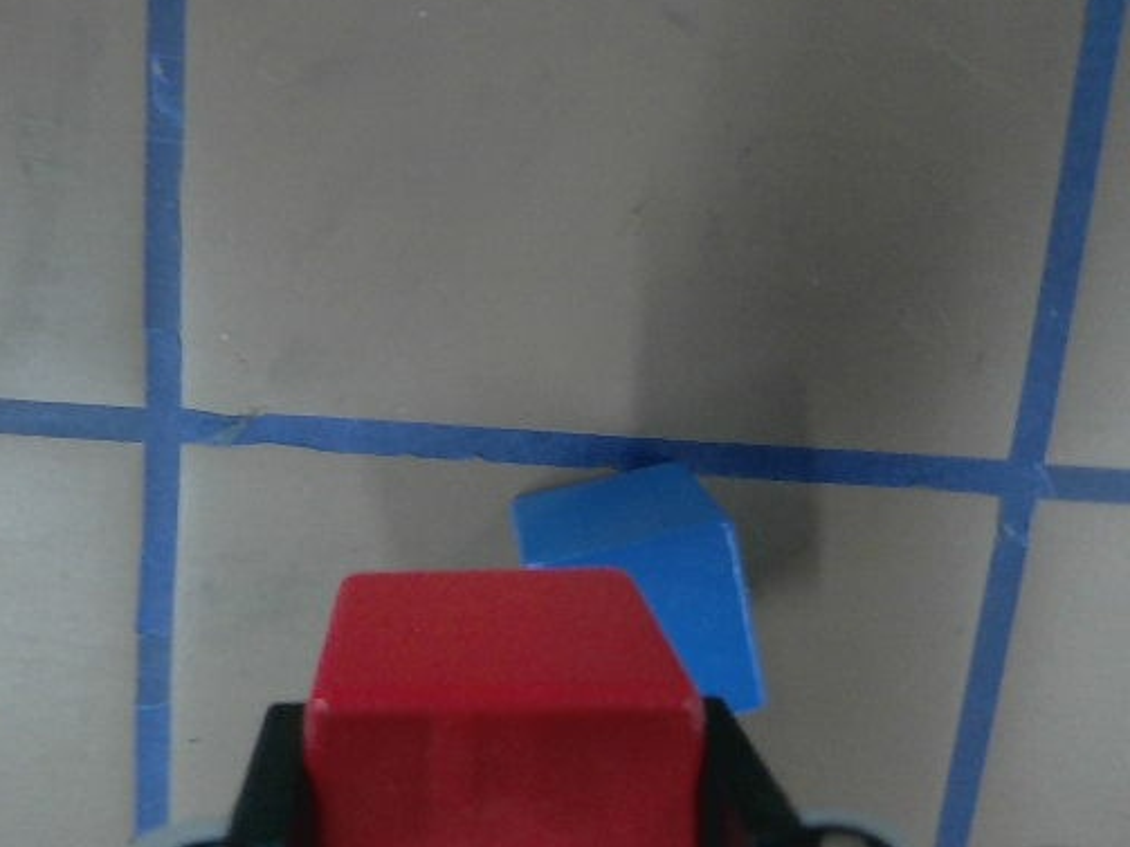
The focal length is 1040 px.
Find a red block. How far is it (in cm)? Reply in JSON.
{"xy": [504, 722], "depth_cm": 12.4}
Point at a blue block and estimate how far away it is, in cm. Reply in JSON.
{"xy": [648, 524], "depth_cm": 24.8}
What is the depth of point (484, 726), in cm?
12.4
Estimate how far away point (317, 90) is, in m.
0.268
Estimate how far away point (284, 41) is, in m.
0.266
